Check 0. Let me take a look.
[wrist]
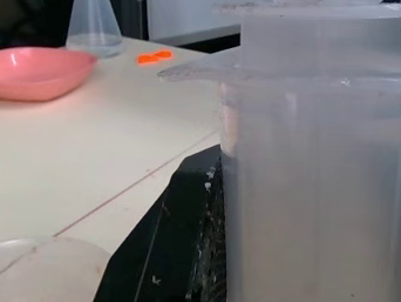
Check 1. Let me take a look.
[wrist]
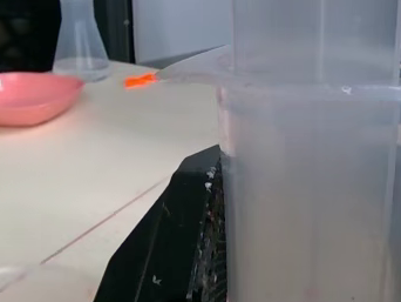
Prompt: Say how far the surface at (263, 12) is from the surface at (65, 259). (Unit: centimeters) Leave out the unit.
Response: 32.9

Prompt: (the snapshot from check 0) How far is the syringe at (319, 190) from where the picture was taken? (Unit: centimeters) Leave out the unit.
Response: 7.1

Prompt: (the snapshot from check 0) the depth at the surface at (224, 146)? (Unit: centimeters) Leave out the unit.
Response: 8.1

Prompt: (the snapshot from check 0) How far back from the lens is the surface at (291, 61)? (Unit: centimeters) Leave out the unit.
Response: 6.9

